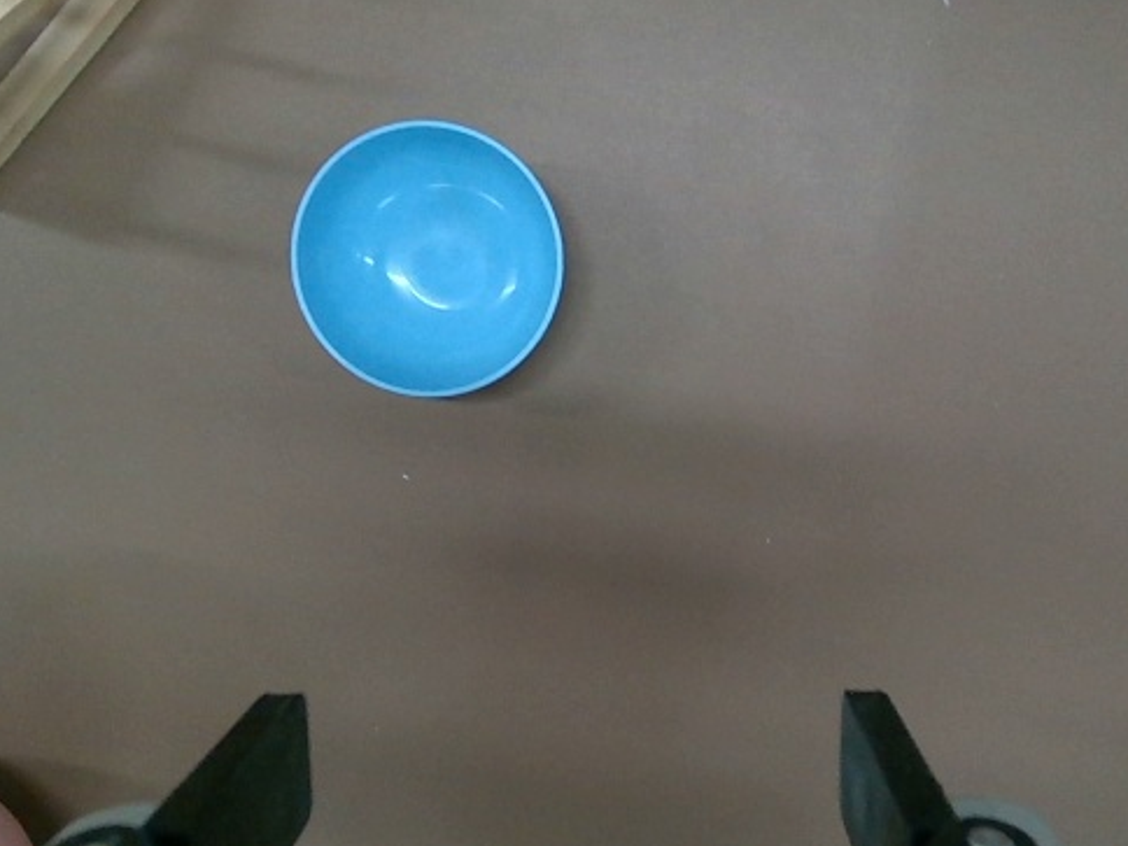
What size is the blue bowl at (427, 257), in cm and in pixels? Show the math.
Actual size ≈ 13.7 cm
Edges: (428, 122), (428, 397)
Apparent size = 397 - 122 = 275 px
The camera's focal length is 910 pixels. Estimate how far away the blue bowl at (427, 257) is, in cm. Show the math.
Depth = focal length × actual size / apparent size = 910 × 13.7 / 275 = 45.3 cm
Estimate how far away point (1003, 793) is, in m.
0.520
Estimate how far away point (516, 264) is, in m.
0.481
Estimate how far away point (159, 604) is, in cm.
52.4
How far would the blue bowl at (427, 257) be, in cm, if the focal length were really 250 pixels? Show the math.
Depth = focal length × actual size / apparent size = 250 × 13.7 / 275 = 12.5 cm
